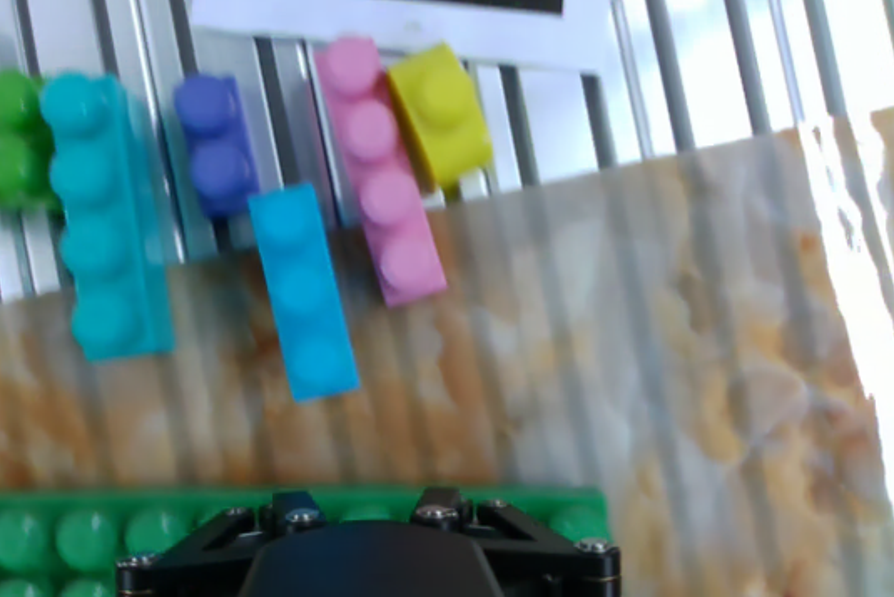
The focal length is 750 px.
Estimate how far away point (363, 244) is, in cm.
38.6
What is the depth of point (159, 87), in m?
0.389
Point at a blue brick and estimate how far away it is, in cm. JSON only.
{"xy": [286, 214], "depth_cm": 33.2}
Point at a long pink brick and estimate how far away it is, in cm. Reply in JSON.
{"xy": [408, 265], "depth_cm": 34.6}
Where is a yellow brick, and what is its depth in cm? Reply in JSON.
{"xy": [445, 131], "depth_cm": 34.5}
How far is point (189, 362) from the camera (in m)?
0.385
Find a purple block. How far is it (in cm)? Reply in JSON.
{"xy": [208, 96], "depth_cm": 35.1}
